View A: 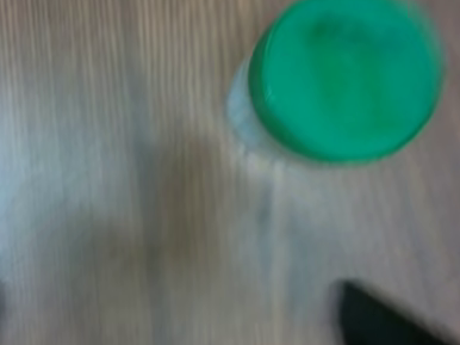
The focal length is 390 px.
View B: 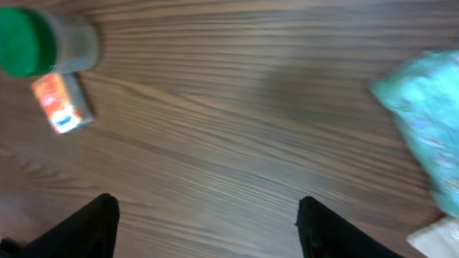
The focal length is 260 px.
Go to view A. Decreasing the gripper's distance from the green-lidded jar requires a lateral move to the right.
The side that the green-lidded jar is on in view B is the left.
